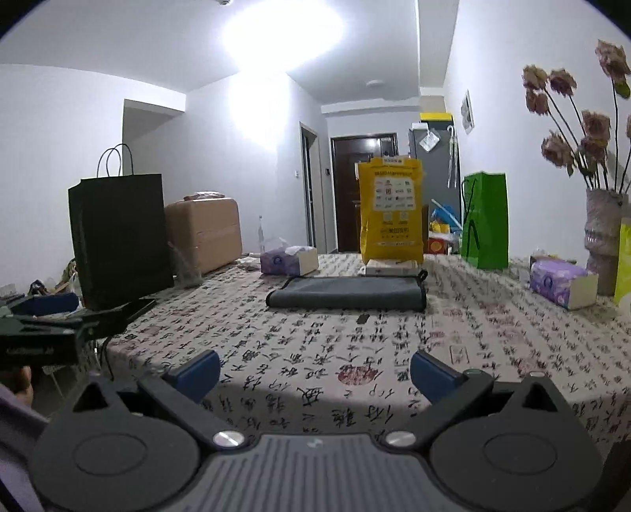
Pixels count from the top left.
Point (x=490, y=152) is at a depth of 162 centimetres.
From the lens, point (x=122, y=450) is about 4 centimetres away.
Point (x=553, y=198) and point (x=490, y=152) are 100 centimetres apart.
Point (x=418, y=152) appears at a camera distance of 301 centimetres.
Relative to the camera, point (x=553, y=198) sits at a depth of 84 centimetres.
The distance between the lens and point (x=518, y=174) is 120 centimetres.
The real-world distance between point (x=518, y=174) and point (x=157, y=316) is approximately 166 centimetres.
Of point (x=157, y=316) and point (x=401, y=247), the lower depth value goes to point (x=157, y=316).
